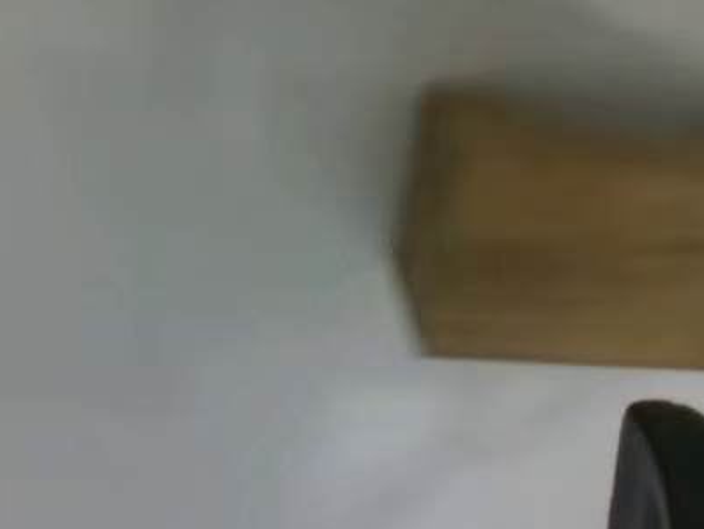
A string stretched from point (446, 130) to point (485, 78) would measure 0.017 metres.
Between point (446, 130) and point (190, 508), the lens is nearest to point (446, 130).
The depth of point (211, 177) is 0.181 metres.
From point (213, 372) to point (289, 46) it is 0.061 metres.
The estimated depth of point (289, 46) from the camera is 0.173 metres.
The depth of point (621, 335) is 0.170 metres.
